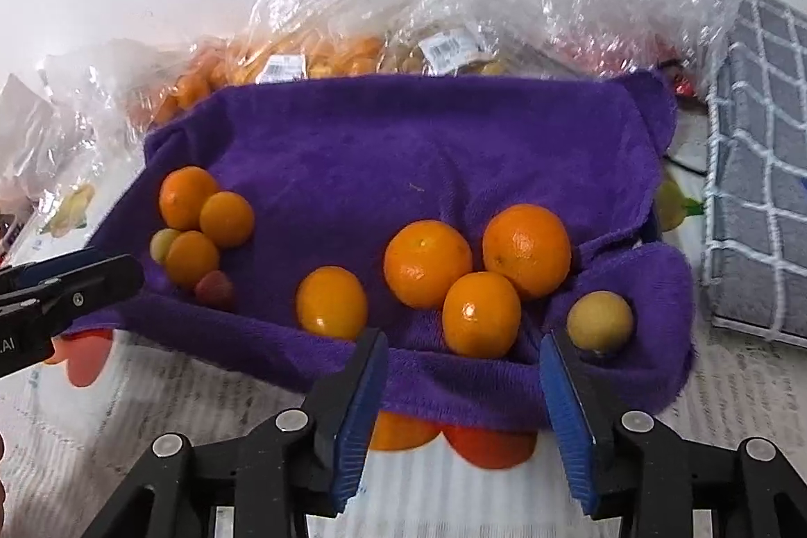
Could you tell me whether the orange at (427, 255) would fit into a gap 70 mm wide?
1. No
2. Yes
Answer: 2
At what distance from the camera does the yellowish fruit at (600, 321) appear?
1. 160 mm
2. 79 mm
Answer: 1
